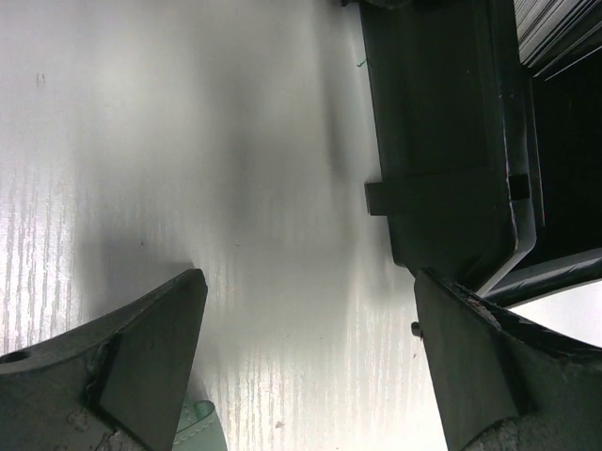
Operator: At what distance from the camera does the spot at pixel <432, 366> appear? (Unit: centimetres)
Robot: Roughly 12.7 cm.
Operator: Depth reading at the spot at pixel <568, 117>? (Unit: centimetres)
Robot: Roughly 19.7 cm.
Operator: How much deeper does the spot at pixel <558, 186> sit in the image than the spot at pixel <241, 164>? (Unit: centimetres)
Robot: Roughly 4.8 cm.
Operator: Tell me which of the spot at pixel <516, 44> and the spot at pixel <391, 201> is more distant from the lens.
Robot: The spot at pixel <391, 201>.
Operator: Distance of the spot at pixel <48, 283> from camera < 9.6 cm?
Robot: No.
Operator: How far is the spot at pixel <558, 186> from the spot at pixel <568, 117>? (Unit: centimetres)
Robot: Roughly 3.5 cm.
